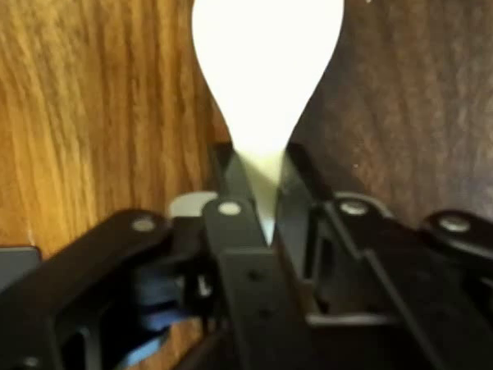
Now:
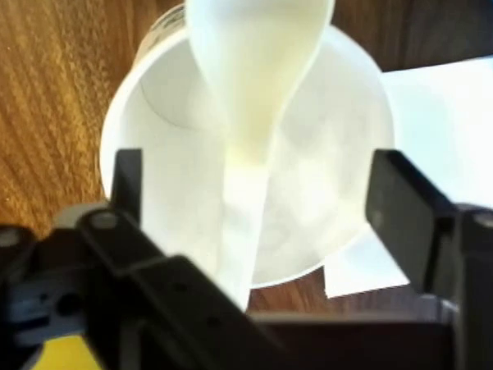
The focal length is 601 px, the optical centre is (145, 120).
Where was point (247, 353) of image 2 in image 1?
on the gripper
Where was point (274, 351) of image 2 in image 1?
on the gripper
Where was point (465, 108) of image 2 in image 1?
out of view
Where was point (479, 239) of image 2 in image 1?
on the gripper
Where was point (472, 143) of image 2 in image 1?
out of view
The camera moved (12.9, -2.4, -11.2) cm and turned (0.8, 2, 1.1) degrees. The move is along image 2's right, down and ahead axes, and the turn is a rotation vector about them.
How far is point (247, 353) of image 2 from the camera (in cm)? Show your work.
In image 1: it moves with the camera, so can't triangulate
Estimated depth ≈ 7.8 cm
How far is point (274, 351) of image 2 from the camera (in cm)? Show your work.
In image 1: it moves with the camera, so can't triangulate
Estimated depth ≈ 7.8 cm
